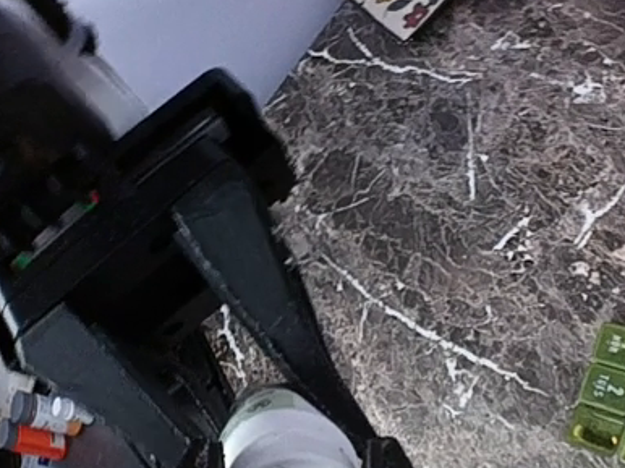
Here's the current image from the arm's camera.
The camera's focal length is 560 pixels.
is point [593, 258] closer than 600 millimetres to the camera Yes.
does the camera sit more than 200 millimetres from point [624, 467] Yes.
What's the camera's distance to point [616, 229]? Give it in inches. About 15.1 inches.
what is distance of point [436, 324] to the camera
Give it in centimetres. About 46.6 centimetres.
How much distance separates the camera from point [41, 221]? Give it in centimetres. About 9.3 centimetres.
